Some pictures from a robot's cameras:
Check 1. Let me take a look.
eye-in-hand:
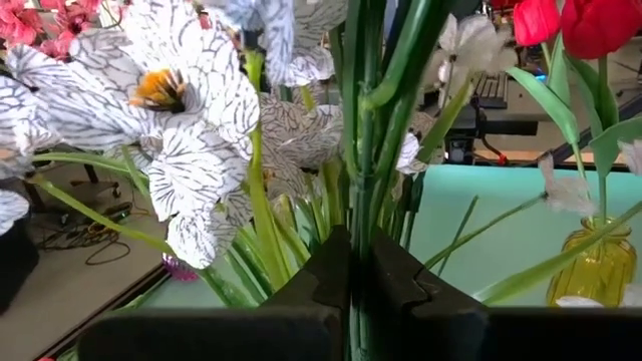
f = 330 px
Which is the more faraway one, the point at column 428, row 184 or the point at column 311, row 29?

point at column 428, row 184

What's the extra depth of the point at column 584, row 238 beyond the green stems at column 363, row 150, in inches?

8.7

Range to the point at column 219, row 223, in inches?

3.1

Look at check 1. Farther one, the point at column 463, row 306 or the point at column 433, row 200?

point at column 433, row 200

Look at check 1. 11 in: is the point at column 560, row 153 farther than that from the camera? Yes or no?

yes

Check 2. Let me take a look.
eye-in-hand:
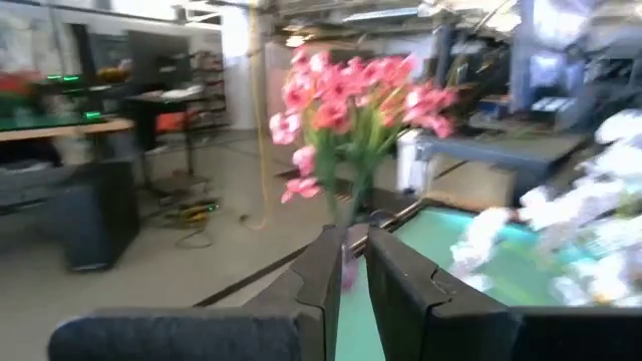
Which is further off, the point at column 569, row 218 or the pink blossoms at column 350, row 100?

pink blossoms at column 350, row 100

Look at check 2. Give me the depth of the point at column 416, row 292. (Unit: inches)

2.5

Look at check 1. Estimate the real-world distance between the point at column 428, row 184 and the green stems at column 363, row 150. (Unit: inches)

23.6

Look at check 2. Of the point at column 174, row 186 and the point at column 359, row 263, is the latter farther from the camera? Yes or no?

no

